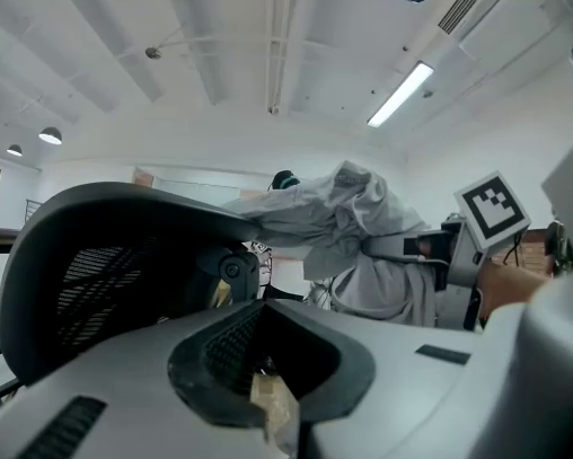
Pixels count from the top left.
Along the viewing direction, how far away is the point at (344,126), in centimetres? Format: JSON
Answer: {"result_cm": 303.4}
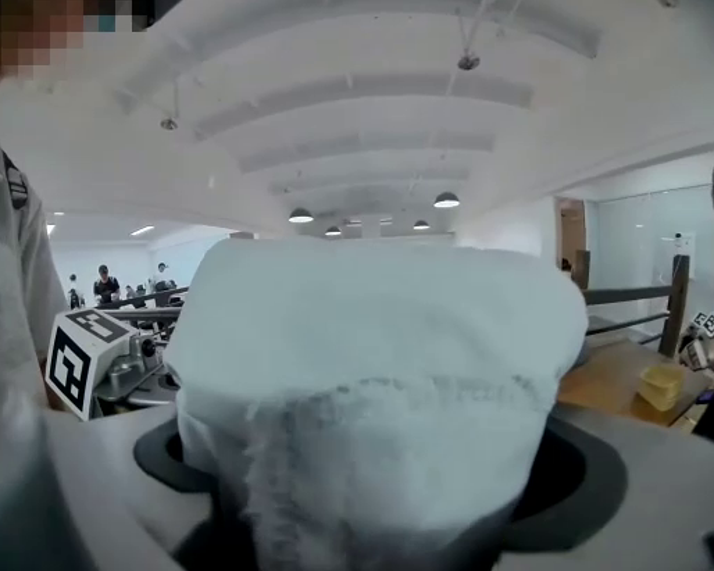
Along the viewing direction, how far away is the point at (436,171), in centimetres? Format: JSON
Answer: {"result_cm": 503.5}
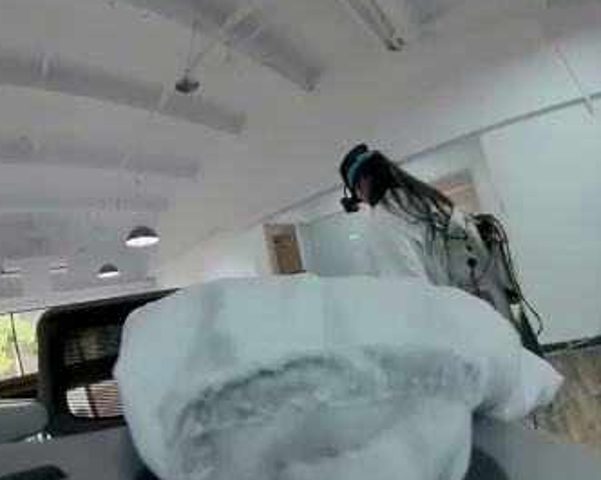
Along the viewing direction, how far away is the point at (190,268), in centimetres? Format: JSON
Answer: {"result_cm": 601.6}
